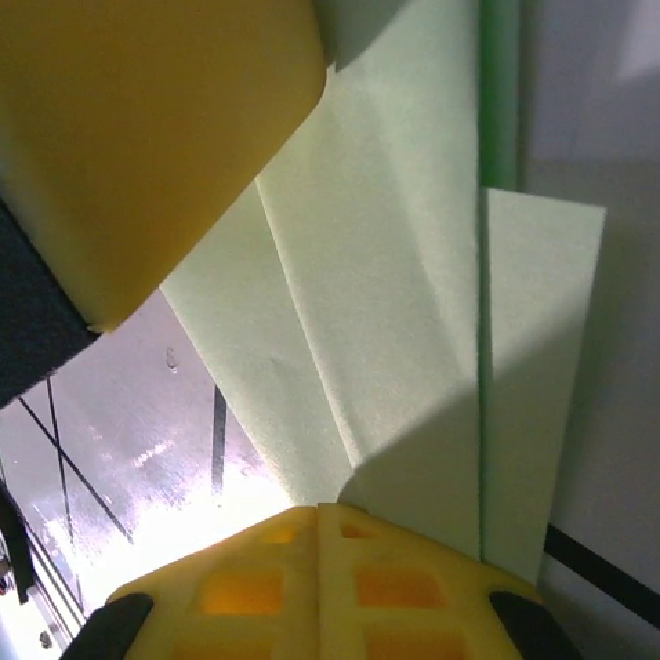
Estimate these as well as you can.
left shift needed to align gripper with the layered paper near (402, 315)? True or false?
false
